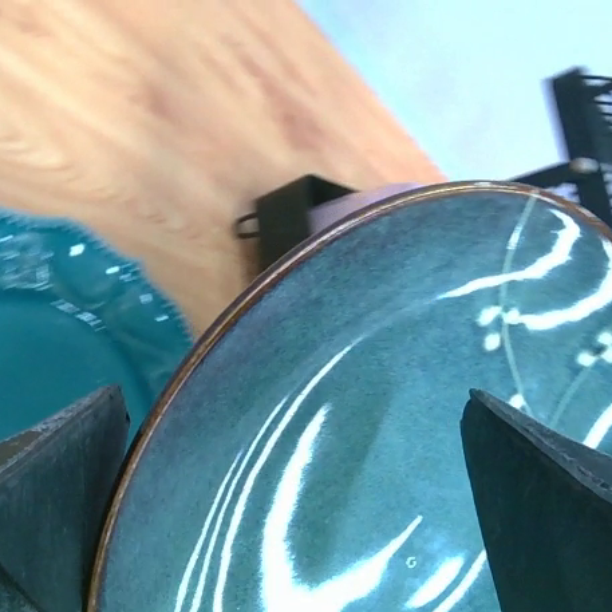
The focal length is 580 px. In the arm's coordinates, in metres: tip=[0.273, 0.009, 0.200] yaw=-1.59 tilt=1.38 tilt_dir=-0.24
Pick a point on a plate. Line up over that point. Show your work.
Plate: at (291, 529)
Where the gripper would land: (294, 394)
Gap right in the image ~ 0.013 m
Gap up in the image ~ -0.032 m
Image right, in the arm's axes = (cos(yaw), sin(yaw)) = (cos(-1.59), sin(-1.59)) = (-0.019, -1.000)
Image up, in the arm's axes = (-sin(yaw), cos(yaw)) = (1.000, -0.019)
Move = gap right * image right + gap up * image up = 0.013 * (-0.019, -1.000) + (-0.032) * (1.000, -0.019) = (-0.032, -0.012) m
Goal = tip + move = (0.273, 0.009) + (-0.032, -0.012) = (0.241, -0.003) m
Length of the move = sqrt((-0.032)**2 + (-0.012)**2) = 0.034 m
Lined up before the move (within 0.02 m)? 0.034 >= 0.02, so no
